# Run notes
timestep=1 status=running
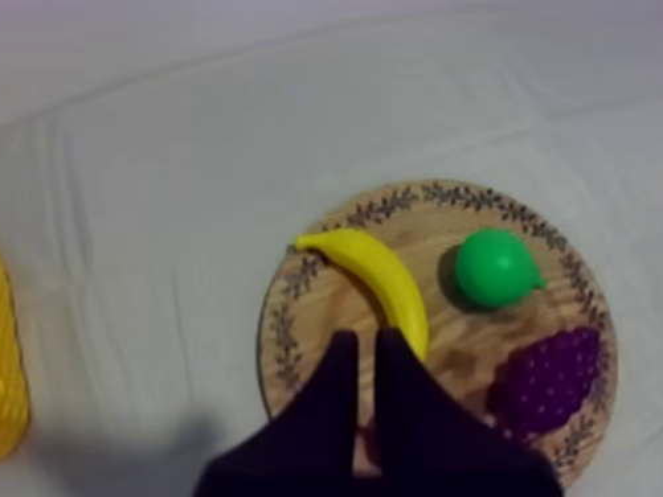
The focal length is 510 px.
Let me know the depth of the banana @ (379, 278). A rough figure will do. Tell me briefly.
16 inches, roughly.

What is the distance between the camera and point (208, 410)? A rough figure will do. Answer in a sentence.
Its depth is about 16 inches.

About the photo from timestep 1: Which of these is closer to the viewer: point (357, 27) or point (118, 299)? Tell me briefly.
Point (118, 299), it seems.

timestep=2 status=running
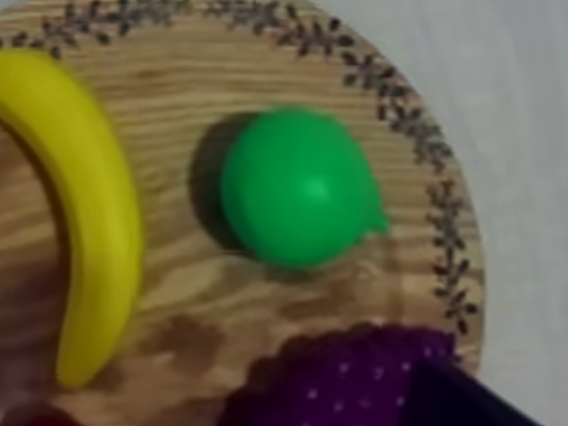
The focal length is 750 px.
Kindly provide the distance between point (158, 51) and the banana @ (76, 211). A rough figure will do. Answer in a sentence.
My estimate is 4 inches.

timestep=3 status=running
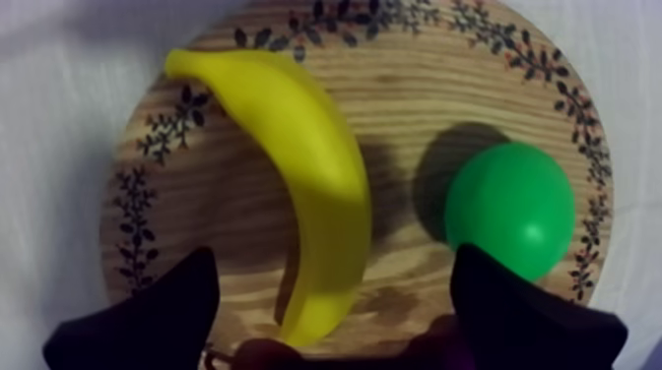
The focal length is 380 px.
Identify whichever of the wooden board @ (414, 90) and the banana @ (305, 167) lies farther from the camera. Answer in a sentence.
The wooden board is further.

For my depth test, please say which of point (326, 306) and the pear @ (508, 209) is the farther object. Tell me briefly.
point (326, 306)

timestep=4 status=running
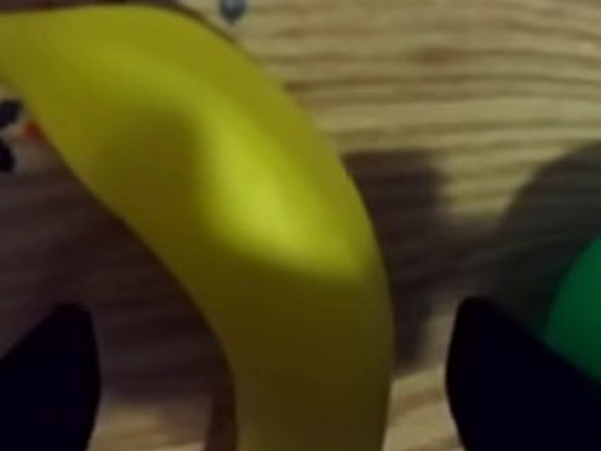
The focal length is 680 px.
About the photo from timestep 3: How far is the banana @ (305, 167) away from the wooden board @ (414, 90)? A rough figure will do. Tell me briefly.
Just about 3 inches.

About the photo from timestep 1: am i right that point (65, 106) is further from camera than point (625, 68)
No.

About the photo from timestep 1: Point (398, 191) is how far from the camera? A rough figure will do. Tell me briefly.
19 inches or so.

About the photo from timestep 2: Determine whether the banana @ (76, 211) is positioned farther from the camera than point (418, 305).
No.

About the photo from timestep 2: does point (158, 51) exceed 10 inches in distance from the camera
Yes.

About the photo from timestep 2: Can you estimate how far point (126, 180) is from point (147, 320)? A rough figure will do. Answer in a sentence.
That's roughly 3 inches.

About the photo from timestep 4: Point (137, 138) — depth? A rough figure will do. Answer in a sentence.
The depth is 4 inches.

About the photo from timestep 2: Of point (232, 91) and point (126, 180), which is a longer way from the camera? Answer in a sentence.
That's point (232, 91).

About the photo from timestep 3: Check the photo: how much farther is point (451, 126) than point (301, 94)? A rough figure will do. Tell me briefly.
Approximately 2 inches.

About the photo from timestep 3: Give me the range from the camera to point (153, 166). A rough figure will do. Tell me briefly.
Roughly 7 inches.

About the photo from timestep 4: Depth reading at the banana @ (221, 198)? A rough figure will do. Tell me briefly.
Somewhere near 4 inches.

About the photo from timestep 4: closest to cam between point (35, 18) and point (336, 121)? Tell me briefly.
Should be point (35, 18).

